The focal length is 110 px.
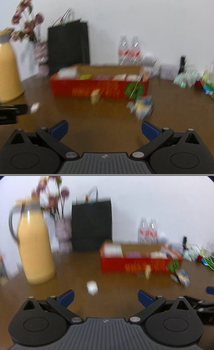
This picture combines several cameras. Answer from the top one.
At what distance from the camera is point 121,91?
13.08 inches

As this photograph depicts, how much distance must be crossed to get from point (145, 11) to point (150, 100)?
0.55 meters

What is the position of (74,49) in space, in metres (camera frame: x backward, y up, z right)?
(-0.586, 0.206, -0.176)

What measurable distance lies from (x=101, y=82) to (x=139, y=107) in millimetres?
129

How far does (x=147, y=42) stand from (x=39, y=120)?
2.104 feet

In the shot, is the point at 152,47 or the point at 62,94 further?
the point at 152,47

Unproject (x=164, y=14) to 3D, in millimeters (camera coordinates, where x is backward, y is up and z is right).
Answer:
(-507, 428, 334)

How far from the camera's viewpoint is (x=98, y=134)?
21.4 centimetres

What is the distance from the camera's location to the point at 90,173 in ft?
0.13

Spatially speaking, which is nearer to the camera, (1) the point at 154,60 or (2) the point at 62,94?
(2) the point at 62,94

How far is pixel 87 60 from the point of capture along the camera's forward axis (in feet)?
2.17

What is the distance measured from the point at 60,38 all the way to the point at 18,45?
24.03 inches

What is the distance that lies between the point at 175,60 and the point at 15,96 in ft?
2.84

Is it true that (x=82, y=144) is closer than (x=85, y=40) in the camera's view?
Yes

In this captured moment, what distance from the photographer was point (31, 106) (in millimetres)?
320

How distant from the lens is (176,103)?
12.45 inches

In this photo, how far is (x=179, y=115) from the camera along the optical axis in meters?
0.26

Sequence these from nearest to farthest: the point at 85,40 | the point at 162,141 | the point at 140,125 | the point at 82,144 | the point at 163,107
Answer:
the point at 162,141, the point at 82,144, the point at 140,125, the point at 163,107, the point at 85,40

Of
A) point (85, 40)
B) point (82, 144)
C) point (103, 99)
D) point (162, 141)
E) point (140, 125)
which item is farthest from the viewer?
point (85, 40)

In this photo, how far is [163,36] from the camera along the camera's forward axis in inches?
22.11

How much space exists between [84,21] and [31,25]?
330 mm

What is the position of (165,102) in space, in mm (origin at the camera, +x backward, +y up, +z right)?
(-326, -47, 186)

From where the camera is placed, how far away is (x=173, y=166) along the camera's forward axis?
3.9 centimetres
